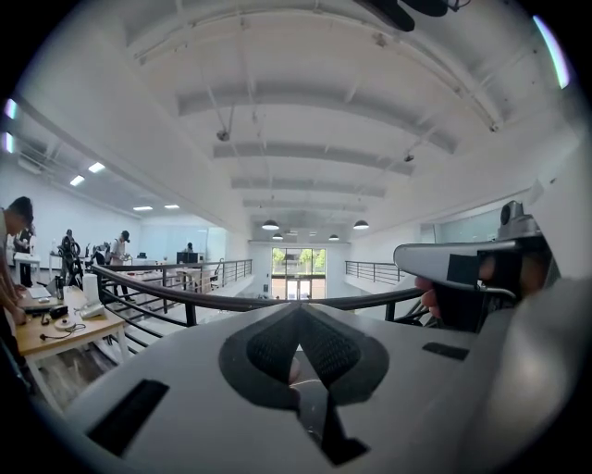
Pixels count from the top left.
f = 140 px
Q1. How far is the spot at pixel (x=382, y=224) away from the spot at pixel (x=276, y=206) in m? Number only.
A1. 4.44

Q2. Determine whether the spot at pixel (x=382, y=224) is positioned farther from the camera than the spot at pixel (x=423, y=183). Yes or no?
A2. yes

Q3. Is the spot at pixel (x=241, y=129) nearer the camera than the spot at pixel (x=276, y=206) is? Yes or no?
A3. yes

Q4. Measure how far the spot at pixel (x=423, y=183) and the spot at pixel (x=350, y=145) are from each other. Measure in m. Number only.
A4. 2.60

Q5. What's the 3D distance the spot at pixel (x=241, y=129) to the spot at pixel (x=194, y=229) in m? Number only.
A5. 4.05

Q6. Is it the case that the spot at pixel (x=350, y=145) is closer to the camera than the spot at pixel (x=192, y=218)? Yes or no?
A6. yes

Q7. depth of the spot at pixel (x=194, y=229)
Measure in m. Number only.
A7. 4.59

